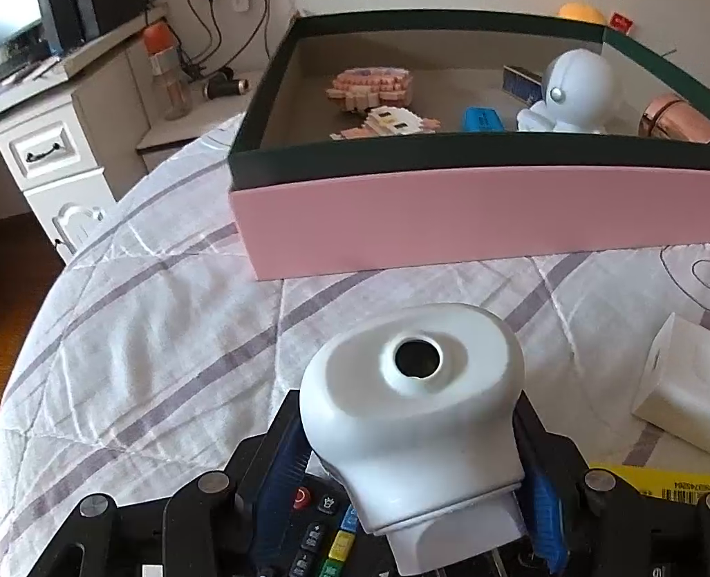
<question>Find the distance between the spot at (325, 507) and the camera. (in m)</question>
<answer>Around 0.104 metres.</answer>
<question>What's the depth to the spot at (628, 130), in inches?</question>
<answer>Around 9.1 inches.</answer>
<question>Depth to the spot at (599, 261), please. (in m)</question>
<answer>Around 0.166 metres.</answer>
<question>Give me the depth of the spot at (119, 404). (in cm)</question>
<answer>Around 13.7 centimetres.</answer>
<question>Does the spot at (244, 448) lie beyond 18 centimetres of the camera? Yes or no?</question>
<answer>No.</answer>
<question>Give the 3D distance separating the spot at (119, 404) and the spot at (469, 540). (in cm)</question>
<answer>Around 12.8 centimetres.</answer>
